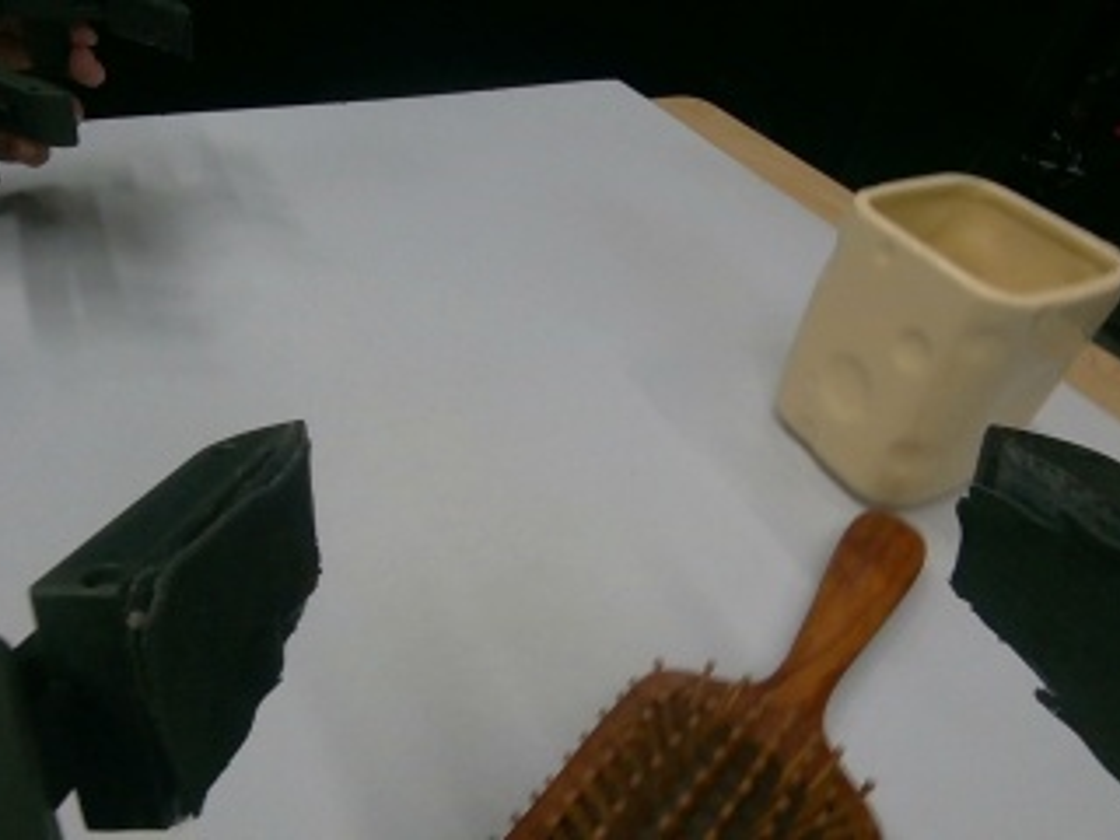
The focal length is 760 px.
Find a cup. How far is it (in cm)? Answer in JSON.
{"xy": [939, 334], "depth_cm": 26.4}
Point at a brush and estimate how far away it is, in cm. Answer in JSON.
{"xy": [764, 743], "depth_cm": 22.1}
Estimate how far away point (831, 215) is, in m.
0.559
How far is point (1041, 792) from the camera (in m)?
0.240
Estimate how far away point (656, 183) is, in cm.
53.0
